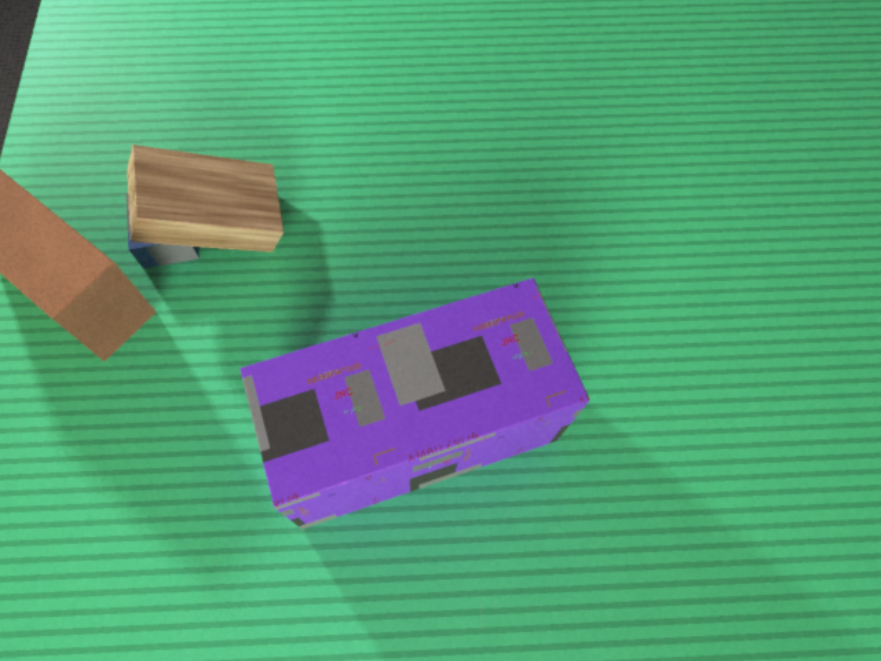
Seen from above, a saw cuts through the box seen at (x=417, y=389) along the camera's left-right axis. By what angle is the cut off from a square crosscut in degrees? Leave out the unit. 65
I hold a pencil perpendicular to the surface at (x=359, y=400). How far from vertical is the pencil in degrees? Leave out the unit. 0
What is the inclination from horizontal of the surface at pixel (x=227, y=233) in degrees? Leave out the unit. 89
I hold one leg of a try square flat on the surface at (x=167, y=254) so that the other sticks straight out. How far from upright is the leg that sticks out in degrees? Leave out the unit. 90
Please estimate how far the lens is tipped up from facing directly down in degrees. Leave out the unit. 23
